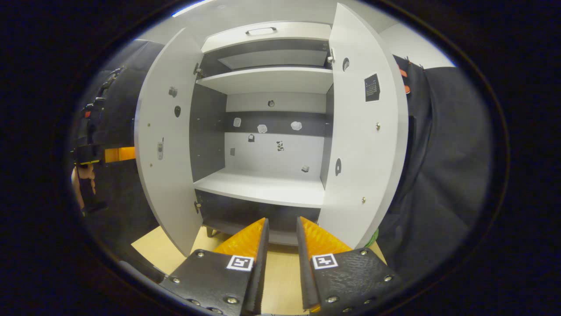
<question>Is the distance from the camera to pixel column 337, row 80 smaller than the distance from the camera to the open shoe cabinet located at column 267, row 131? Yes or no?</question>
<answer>yes</answer>
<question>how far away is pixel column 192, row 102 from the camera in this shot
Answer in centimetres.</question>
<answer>37.5 centimetres</answer>
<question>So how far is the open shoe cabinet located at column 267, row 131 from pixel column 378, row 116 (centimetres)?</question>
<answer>53.1 centimetres</answer>
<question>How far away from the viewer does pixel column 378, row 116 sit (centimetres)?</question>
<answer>11.2 centimetres</answer>
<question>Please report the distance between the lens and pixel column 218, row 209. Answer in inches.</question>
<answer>22.4 inches</answer>
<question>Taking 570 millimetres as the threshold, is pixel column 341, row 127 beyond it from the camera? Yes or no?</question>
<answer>no</answer>
